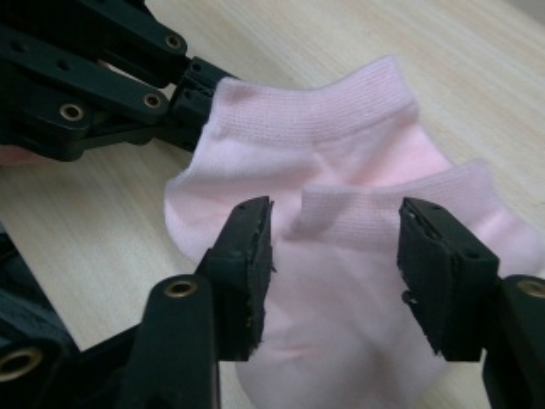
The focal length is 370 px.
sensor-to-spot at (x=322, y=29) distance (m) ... 0.173
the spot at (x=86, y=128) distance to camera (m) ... 0.103
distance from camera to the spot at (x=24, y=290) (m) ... 0.203
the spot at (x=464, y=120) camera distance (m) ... 0.147
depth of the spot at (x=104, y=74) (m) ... 0.108
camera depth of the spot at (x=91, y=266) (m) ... 0.151
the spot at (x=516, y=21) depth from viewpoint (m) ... 0.158
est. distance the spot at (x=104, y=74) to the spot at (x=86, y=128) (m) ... 0.018
